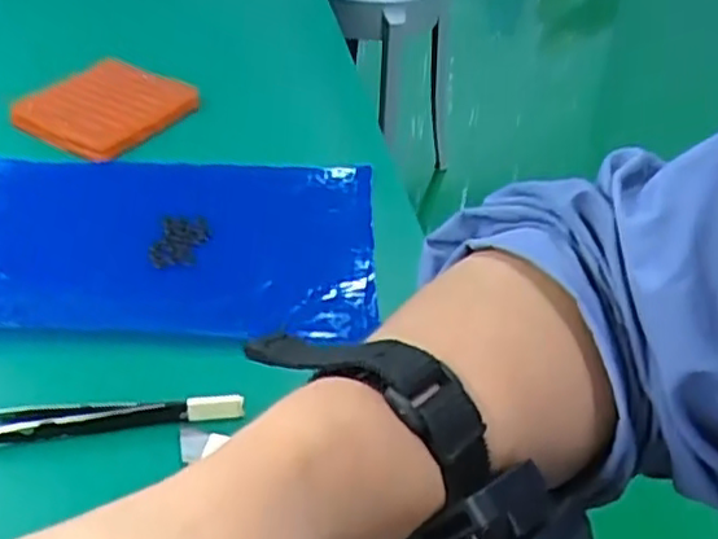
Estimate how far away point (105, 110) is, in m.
0.487
